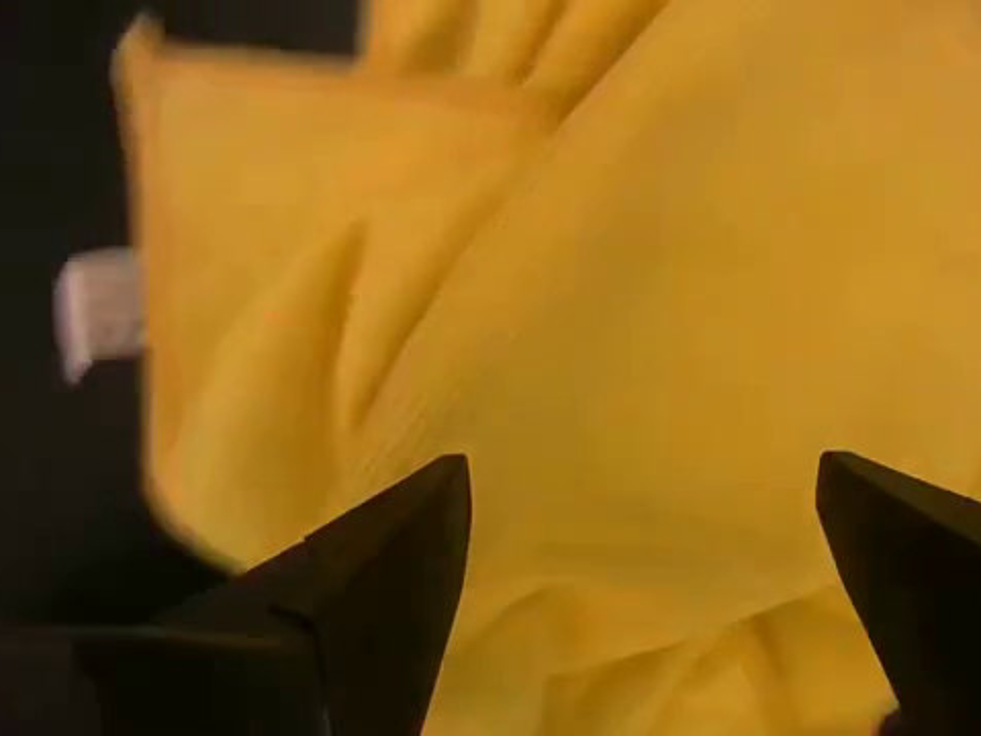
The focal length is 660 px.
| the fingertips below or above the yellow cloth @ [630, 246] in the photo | below |
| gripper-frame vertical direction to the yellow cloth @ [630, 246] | up |
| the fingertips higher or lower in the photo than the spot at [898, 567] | higher |
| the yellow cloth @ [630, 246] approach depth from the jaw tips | 4.1 cm |
